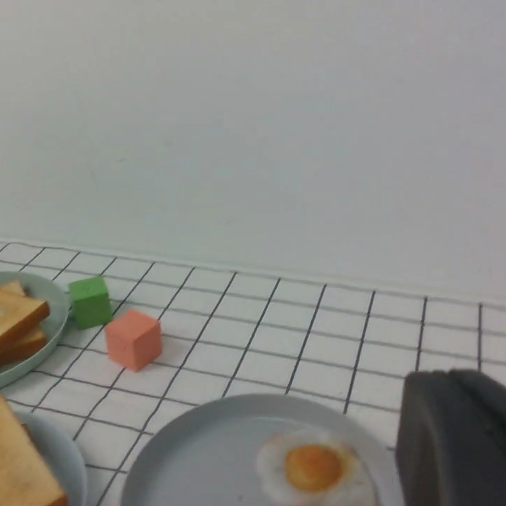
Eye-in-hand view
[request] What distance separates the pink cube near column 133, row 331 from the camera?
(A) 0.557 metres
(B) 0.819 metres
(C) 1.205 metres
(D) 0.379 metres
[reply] (A) 0.557 metres
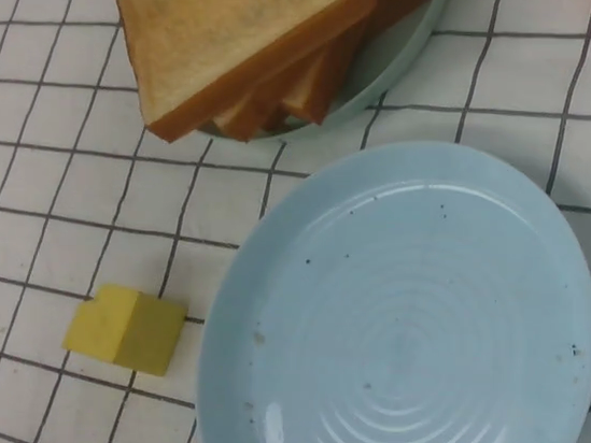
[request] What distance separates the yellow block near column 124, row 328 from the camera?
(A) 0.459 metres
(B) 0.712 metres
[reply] (A) 0.459 metres
